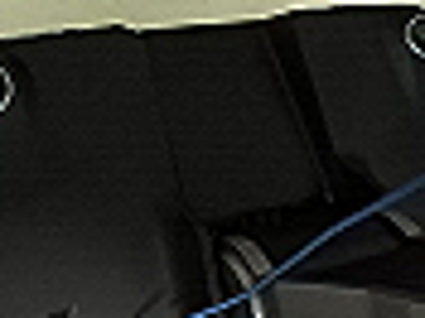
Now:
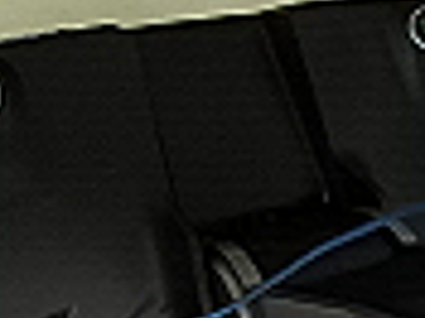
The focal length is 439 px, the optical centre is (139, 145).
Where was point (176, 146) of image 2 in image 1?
[182, 144]
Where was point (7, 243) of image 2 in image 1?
[17, 234]
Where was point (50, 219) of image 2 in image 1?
[60, 211]
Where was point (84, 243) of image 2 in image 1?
[93, 235]
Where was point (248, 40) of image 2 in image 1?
[252, 44]
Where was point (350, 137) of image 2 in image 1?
[351, 137]
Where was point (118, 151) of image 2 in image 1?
[127, 146]
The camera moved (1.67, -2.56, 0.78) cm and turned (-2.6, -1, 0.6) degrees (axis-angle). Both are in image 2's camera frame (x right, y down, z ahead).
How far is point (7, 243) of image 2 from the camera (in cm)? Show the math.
Same point in image 1: (17, 234)
Lens distortion: small
With the camera's turn undone = (17, 234) rotated by (2.6, 1, -0.6) degrees = (27, 214)
Disparity in y = 214 - 243 = -29 px
Pixels from centre = 214 - 145 = 69 px
Depth = (focal length * move down - pixels from centre * move ahead) / disparity = (439 * (-2.56) - 69 * 0.78) / (-29) = (-1123.84 - 53.82) / (-29) = -1177.66 / (-29) = 40.6 cm
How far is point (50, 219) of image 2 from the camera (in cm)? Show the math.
Same point in image 1: (60, 211)
Lens distortion: small
With the camera's turn undone = (60, 211) rotated by (2.6, 1, -0.6) degrees = (69, 191)
Disparity in y = 191 - 219 = -28 px
Pixels from centre = 191 - 145 = 46 px
Depth = (focal length * move down - pixels from centre * move ahead) / disparity = (439 * (-2.56) - 46 * 0.78) / (-28) = (-1123.84 - 35.88) / (-28) = -1159.72 / (-28) = 41.4 cm
